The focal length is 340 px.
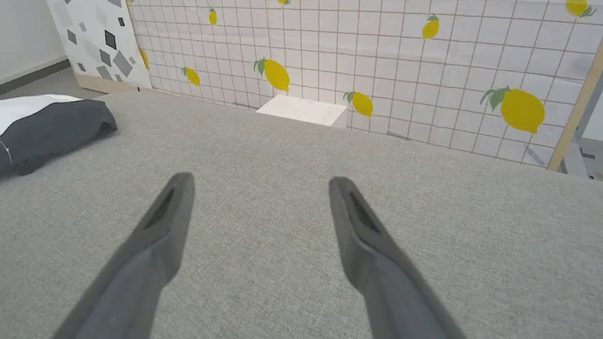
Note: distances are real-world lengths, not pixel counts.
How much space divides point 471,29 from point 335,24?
28.7 centimetres

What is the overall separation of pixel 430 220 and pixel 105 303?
258 mm

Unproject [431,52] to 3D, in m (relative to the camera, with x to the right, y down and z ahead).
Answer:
(0.282, -0.257, 0.783)

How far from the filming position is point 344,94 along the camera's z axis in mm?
930

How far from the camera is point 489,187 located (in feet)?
1.057

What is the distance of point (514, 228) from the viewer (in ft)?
0.913

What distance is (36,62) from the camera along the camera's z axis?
164.0 centimetres

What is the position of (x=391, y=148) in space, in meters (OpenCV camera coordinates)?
(0.095, -0.023, 0.381)

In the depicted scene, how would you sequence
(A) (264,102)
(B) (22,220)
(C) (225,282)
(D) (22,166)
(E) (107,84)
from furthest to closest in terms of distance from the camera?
(E) (107,84)
(A) (264,102)
(D) (22,166)
(B) (22,220)
(C) (225,282)

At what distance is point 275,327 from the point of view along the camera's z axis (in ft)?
0.688

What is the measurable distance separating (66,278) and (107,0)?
122.6cm

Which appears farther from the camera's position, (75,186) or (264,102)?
(264,102)

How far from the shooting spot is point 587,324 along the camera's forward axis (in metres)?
0.216

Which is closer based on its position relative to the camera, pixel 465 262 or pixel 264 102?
pixel 465 262

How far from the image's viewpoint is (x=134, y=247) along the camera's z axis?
78 millimetres

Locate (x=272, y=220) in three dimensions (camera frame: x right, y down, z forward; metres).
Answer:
(-0.023, 0.042, 0.281)

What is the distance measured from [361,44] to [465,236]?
66.5 cm

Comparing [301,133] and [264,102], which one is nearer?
[301,133]

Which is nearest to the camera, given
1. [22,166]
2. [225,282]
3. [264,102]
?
[225,282]

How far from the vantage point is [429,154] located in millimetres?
366

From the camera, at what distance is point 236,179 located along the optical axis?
0.328 meters

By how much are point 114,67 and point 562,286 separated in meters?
1.499

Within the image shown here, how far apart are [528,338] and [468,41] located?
2.214 feet
